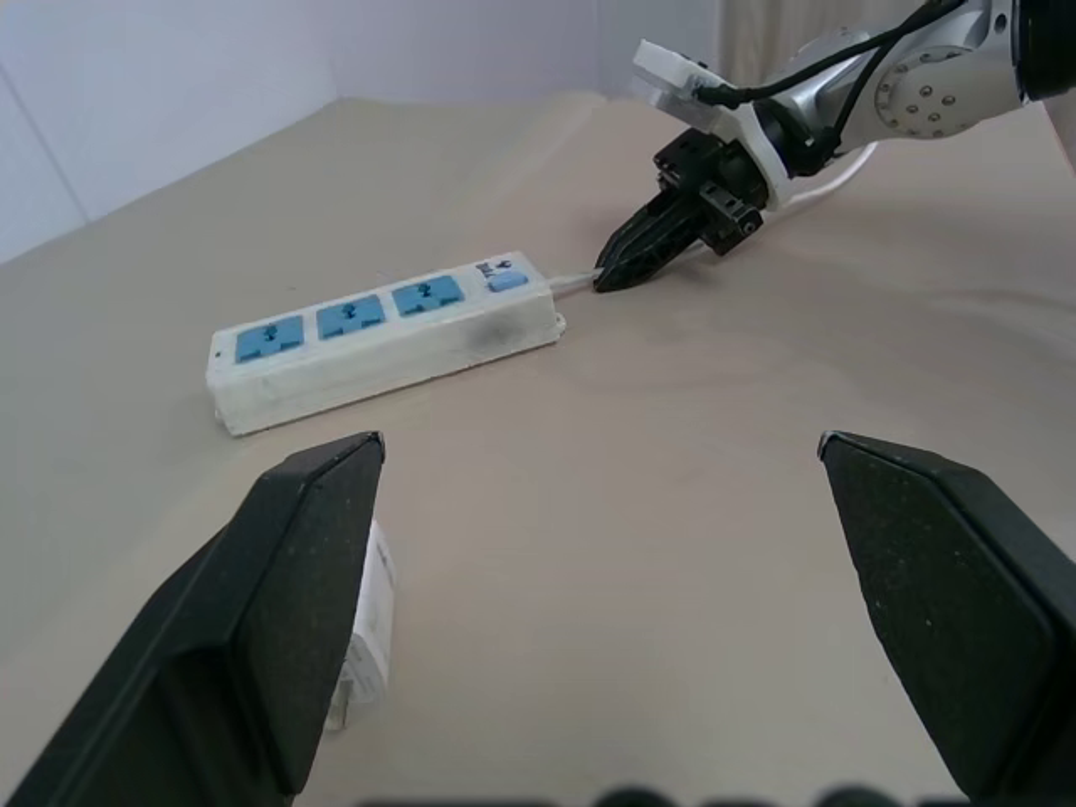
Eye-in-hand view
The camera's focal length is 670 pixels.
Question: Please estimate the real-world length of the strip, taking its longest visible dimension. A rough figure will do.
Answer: approximately 17cm

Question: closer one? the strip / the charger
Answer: the charger

